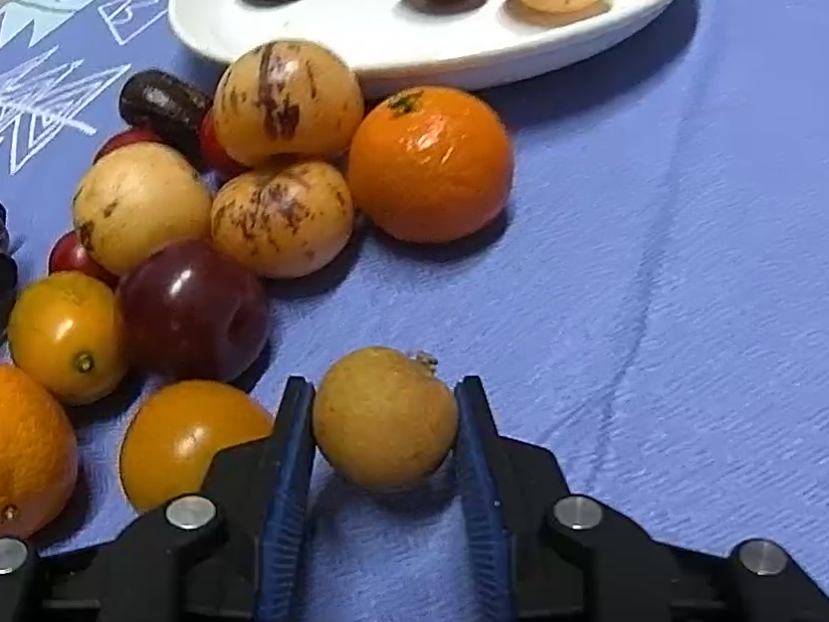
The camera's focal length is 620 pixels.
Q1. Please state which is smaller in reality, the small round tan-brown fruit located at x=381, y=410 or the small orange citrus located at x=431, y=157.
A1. The small round tan-brown fruit

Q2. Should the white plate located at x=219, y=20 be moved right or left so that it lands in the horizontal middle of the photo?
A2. Right

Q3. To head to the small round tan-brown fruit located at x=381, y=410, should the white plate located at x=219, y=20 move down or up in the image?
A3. Down

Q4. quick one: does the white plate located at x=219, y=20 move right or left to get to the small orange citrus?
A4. Right

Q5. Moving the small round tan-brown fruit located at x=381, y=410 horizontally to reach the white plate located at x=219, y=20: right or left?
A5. Left

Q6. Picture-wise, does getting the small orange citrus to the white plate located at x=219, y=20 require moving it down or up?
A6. Up

